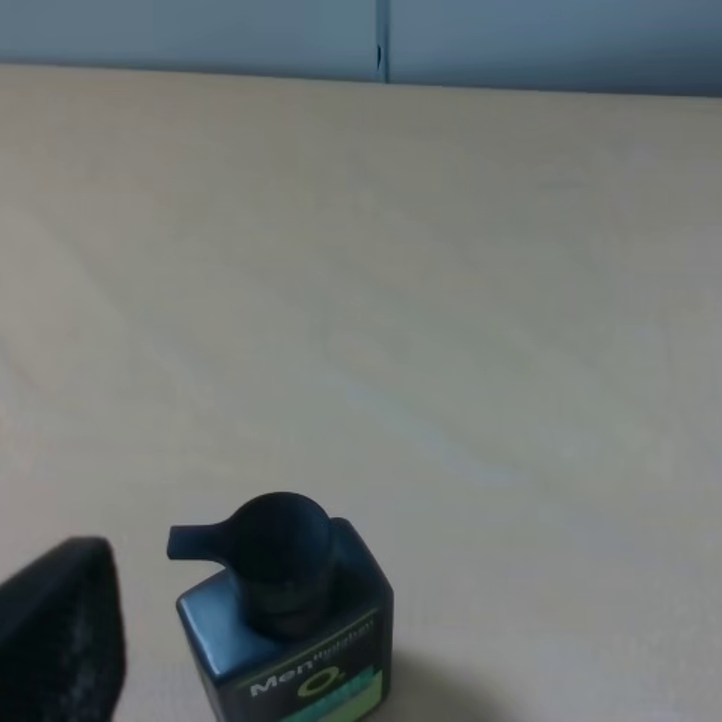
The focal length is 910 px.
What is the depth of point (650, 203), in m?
0.595
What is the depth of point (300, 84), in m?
0.662
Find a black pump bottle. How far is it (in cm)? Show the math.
Position in the image: (286, 617)
Endpoints: (192, 648), (385, 581)
Apparent size = sqrt((385 - 192)^2 + (648 - 581)^2) = 204 px
Real size: about 6.3 cm
Depth = focal length * real size / apparent size = 910 * 6.3 / 204 = 28.1 cm
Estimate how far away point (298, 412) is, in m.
0.472
